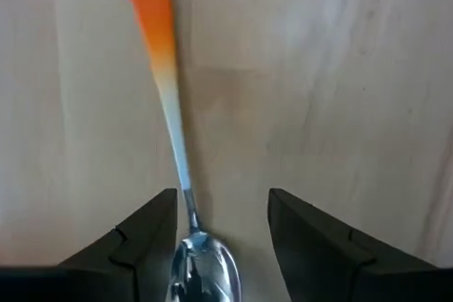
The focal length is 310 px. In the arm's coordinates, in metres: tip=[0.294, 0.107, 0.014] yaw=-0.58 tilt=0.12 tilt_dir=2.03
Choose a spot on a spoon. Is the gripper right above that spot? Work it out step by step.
Spoon: pixel (174, 135)
Spot straight below the gripper: (226, 174)
Offset right in the image: about -0.022 m
Offset up in the image: about 0.018 m
Image right, in the arm's axes = (cos(yaw), sin(yaw)) = (cos(-0.58), sin(-0.58)) = (0.836, -0.548)
Image up, in the arm's axes = (-sin(yaw), cos(yaw)) = (0.548, 0.836)
Move = offset right * image right + offset up * image up = -0.022 * (0.836, -0.548) + 0.018 * (0.548, 0.836) = (-0.009, 0.027) m
Target = tip + move = (0.294, 0.107) + (-0.009, 0.027) = (0.285, 0.134) m
Distance to move = sqrt((-0.009)^2 + 0.027^2) = 0.028 m
Lined up (within 0.02 m)? 0.028 >= 0.02, so no
